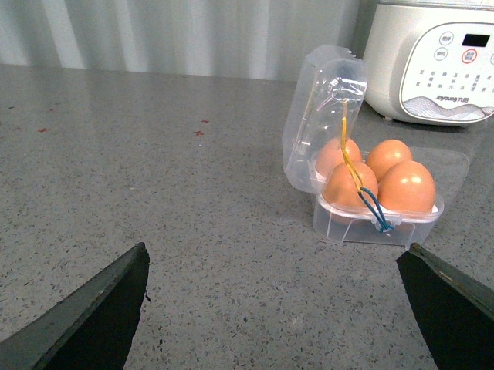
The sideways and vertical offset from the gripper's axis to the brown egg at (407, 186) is 11 cm to the right and 4 cm down.
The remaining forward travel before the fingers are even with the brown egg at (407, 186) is 12 cm.
